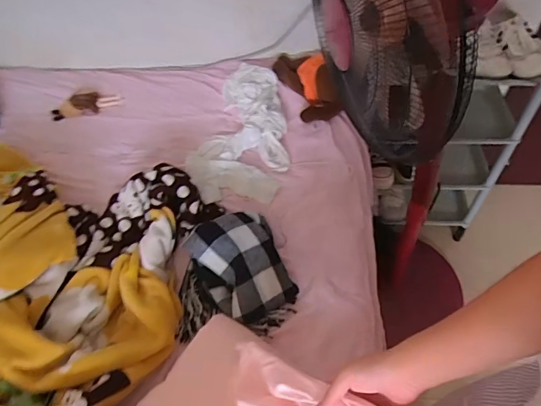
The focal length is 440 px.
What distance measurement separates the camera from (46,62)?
1.538 m

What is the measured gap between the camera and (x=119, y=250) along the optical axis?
3.149 feet

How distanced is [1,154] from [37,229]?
37.2 cm

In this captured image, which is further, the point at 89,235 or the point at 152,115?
the point at 152,115

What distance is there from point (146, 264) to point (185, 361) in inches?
9.28

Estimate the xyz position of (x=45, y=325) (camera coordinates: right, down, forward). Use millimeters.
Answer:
(-430, 235, 832)

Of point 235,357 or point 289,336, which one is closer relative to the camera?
point 235,357

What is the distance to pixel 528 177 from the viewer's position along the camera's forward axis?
1658 millimetres

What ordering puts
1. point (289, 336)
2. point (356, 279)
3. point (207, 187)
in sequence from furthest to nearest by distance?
point (207, 187)
point (356, 279)
point (289, 336)

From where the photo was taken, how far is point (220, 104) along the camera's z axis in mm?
1276

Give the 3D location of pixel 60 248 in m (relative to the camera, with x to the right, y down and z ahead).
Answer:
(-0.432, 0.094, 0.898)

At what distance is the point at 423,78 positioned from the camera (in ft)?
2.520

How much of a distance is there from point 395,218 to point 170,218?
83.2cm

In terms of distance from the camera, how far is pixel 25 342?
75.9 centimetres

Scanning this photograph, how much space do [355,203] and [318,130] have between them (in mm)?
257

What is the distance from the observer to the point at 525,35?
102.8cm

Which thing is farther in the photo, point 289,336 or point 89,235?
point 89,235

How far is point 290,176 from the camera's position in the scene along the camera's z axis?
3.605ft

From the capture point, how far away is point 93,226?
3.331 ft

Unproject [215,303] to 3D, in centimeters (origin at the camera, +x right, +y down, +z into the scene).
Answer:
(-11.3, 20.5, 88.8)

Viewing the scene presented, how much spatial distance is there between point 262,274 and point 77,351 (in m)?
0.372

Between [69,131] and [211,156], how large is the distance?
47.4cm

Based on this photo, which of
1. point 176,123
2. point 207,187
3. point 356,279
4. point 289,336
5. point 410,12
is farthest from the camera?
point 176,123
